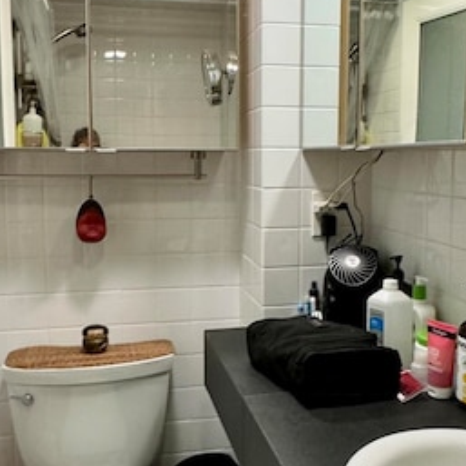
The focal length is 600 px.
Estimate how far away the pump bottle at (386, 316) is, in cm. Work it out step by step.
Edge pixels: (388, 277), (406, 367)
Physical size ≈ 21.0 cm
Size in the image = √((406 − 388)² + (367 − 277)²) = 92 px
Depth = focal length × physical size / size in the image = 600 × 21.0 / 92 = 137.0 cm
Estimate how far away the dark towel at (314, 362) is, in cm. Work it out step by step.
Edge pixels: (250, 362), (401, 363)
Physical size ≈ 29.5 cm
Size in the image = √((401 − 250)² + (363 − 362)²) = 151 px
Depth = focal length × physical size / size in the image = 600 × 29.5 / 151 = 117.2 cm
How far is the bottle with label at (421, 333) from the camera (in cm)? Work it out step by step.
Edge pixels: (424, 277), (422, 379)
Physical size ≈ 22.4 cm
Size in the image = √((424 − 422)² + (379 − 277)²) = 102 px
Depth = focal length × physical size / size in the image = 600 × 22.4 / 102 = 131.8 cm
